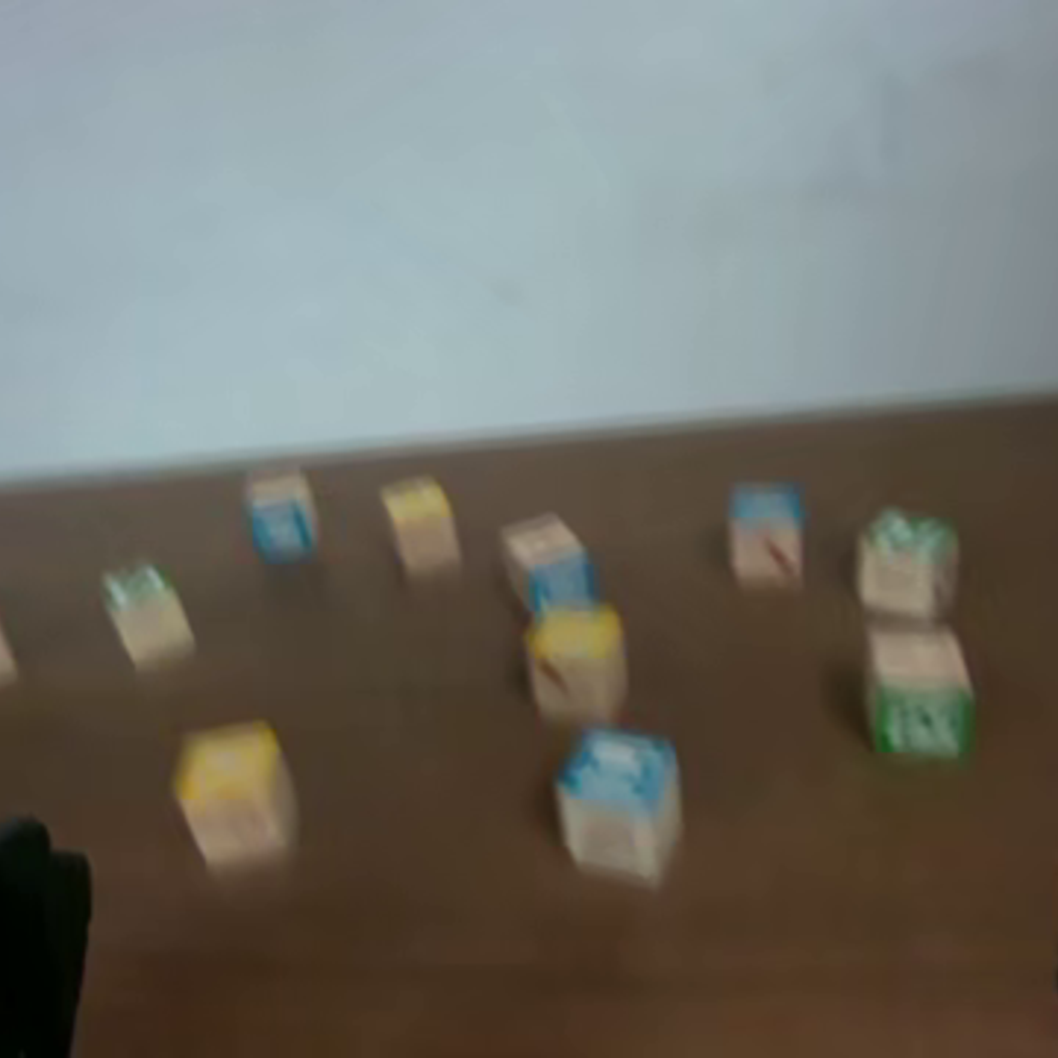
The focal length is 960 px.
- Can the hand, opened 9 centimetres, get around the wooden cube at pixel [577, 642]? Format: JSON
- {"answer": true}
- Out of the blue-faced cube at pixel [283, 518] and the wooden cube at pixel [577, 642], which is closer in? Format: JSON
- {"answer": "wooden cube"}
